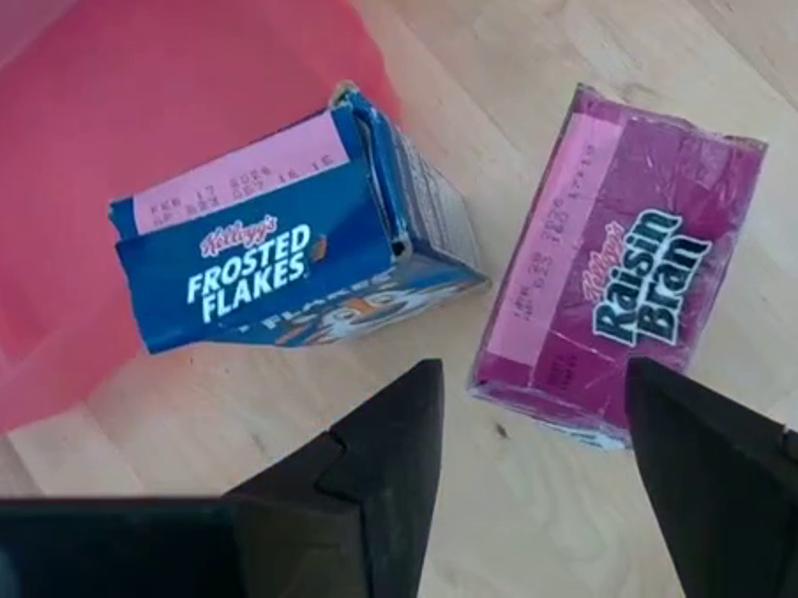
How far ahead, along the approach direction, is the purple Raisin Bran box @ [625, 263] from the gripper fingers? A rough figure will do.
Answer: Around 2cm forward.
